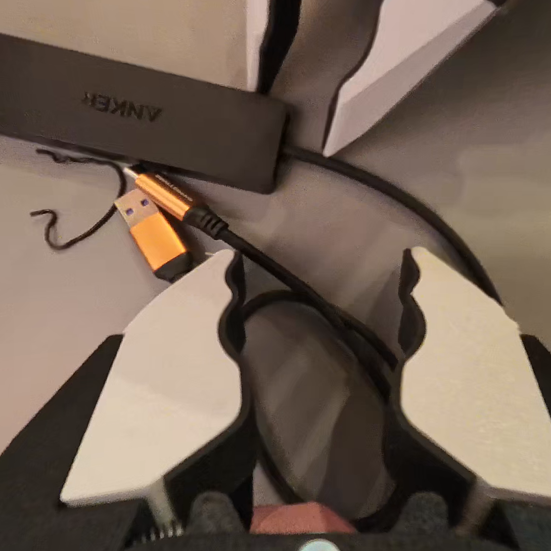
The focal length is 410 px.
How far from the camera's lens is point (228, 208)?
0.151 metres

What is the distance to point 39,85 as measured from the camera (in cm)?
14.8

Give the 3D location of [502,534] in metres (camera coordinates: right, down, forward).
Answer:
(0.033, 0.037, 0.054)

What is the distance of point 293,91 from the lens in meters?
0.150

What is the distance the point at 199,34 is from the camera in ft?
0.504

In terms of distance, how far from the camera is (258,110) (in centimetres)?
14.3

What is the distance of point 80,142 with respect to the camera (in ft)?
0.479

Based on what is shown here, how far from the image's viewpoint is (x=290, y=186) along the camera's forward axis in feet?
0.490

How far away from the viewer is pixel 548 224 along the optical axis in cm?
14.0

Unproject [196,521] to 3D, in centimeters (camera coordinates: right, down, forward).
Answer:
(-1.0, 3.4, 5.8)

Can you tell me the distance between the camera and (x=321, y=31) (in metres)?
0.150
